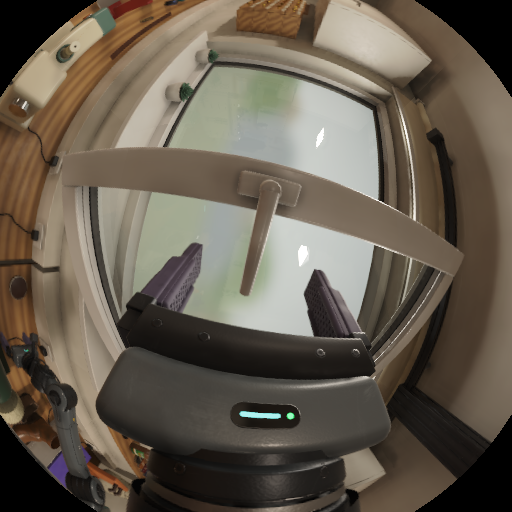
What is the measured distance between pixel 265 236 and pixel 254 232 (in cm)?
1.1

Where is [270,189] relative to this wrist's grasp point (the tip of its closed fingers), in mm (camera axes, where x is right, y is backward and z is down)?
(13, -6, -74)

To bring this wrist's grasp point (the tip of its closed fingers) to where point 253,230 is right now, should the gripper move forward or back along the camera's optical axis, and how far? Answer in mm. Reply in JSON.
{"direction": "forward", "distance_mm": 22}

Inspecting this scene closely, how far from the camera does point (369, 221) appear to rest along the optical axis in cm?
21.1

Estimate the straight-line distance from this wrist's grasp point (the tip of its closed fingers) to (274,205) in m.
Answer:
0.06

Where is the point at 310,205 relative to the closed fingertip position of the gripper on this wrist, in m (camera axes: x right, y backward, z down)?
(0.066, -0.055, -0.074)

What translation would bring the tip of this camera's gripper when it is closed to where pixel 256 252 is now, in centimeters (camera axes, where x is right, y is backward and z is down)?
(0.0, -2.8, -1.6)

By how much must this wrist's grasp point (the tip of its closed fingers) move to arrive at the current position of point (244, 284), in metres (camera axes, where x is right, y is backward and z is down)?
(-0.013, -0.049, 0.019)

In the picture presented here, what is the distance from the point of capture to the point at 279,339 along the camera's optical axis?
6.2 centimetres

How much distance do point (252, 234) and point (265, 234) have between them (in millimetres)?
13

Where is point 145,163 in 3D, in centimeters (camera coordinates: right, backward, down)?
(-14.5, -18.5, -12.1)

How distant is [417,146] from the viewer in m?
0.45

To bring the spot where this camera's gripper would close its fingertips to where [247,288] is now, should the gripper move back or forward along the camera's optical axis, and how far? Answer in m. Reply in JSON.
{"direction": "forward", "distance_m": 0.050}

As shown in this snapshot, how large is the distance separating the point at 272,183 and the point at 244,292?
0.12 m

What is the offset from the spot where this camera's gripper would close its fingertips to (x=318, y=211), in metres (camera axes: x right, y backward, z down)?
(0.077, -0.057, -0.068)

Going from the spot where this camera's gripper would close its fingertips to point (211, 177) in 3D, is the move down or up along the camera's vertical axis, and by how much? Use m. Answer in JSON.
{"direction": "up", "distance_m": 0.105}

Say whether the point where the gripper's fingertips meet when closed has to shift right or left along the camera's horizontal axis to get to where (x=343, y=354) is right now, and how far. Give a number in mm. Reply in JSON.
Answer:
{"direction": "right", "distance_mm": 35}

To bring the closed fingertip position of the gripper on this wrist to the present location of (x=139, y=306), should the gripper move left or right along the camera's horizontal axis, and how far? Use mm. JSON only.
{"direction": "left", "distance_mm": 53}

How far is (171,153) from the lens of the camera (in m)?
0.18

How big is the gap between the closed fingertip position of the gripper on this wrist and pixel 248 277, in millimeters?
45
